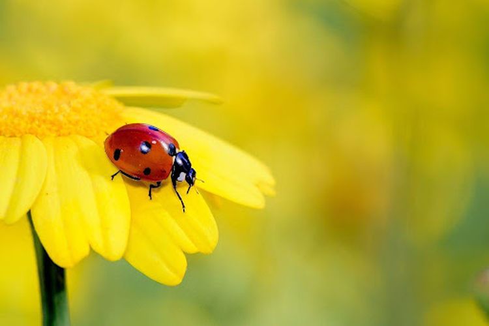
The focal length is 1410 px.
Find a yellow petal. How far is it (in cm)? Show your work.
Pixel: (212, 160)
Opposite edges: (126, 107), (271, 192)
Size in the image = sqrt((271 - 126)^2 + (192 - 107)^2) = 168 px
Physical size: about 1.3 cm
Depth = focal length * physical size / size in the image = 1410 * 1.3 / 168 = 10.9 cm
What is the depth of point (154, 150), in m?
0.101
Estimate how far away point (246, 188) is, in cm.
10.0
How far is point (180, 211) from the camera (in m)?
0.095
